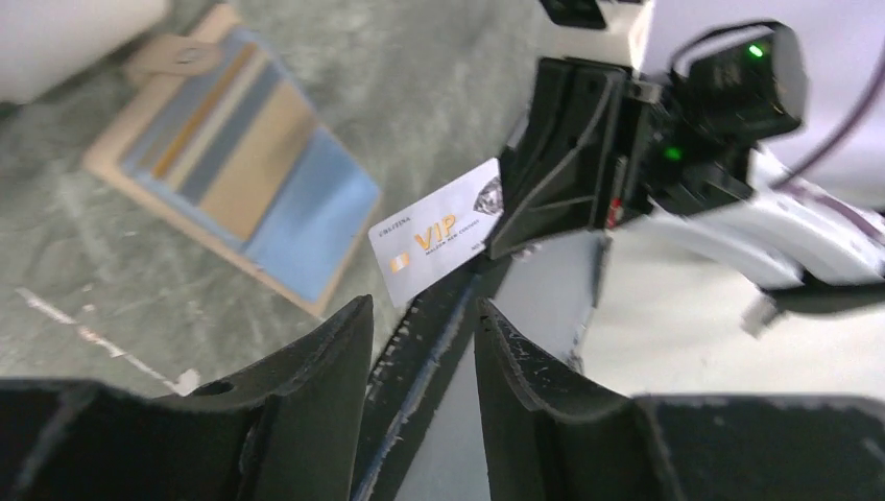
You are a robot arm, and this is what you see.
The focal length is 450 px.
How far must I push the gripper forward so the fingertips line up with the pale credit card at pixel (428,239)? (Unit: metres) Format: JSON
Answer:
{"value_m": 0.08}
